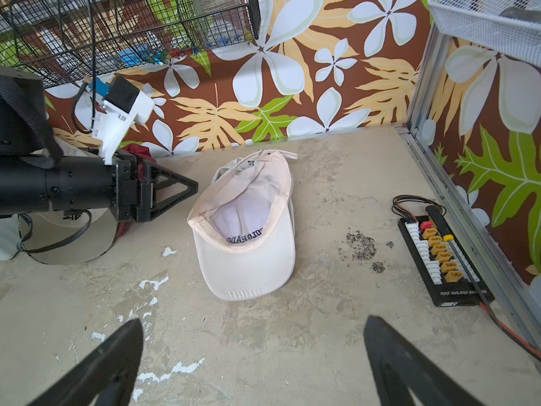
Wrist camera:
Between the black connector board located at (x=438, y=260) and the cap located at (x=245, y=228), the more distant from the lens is the cap.
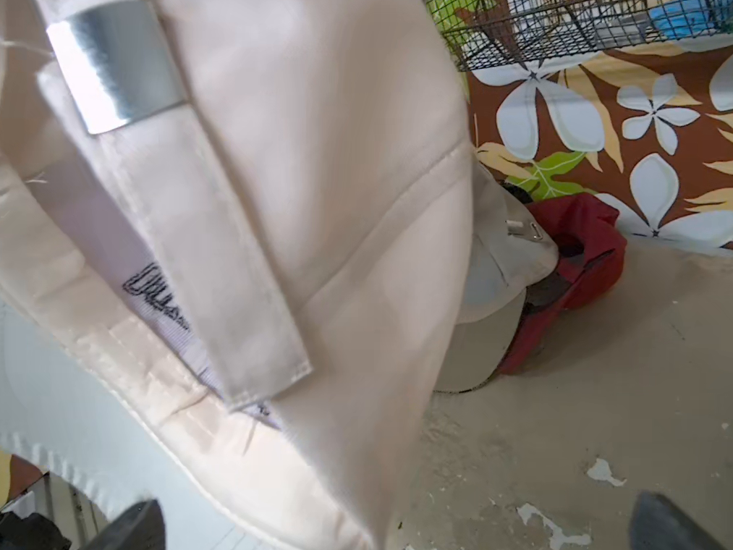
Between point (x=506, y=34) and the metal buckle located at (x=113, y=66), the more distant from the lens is point (x=506, y=34).
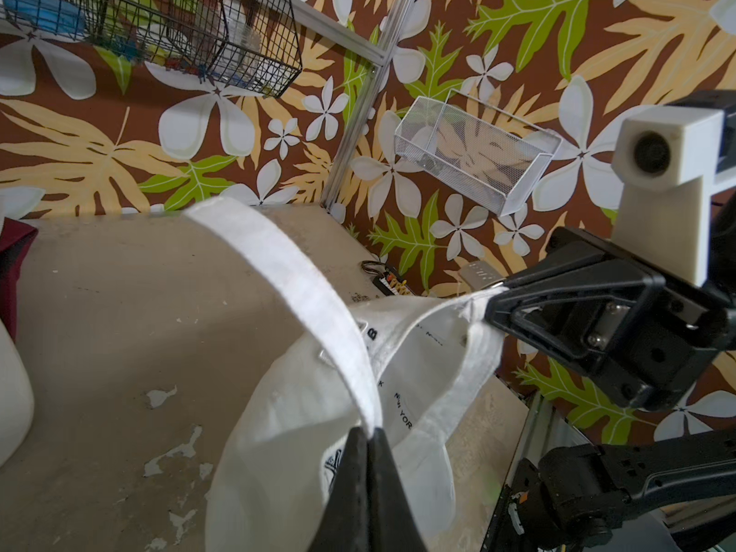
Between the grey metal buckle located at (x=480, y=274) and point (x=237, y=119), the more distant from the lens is point (x=237, y=119).
